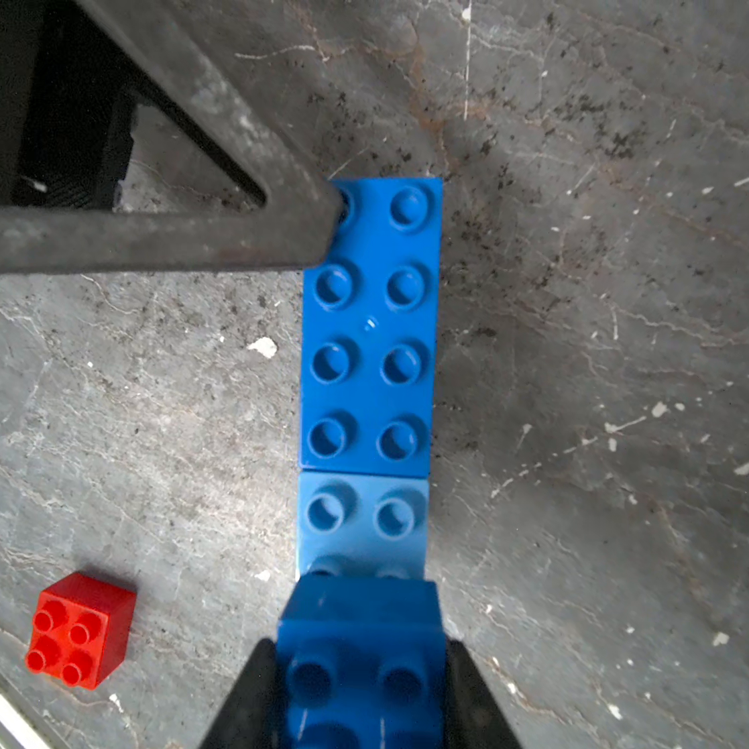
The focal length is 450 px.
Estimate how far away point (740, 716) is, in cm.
17.5
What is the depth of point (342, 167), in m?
0.179
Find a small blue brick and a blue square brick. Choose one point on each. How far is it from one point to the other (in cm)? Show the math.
Small blue brick: at (371, 303), depth ≈ 10.5 cm
Blue square brick: at (361, 515), depth ≈ 10.8 cm
Difference in the image plane ≈ 4.7 cm
Depth difference = 10.8 - 10.5 = 0.3 cm
Total distance = sqrt(difference in the image plane^2 + depth difference^2) = sqrt(4.7^2 + 0.3^2) = 4.7 cm
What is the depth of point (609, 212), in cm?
16.9
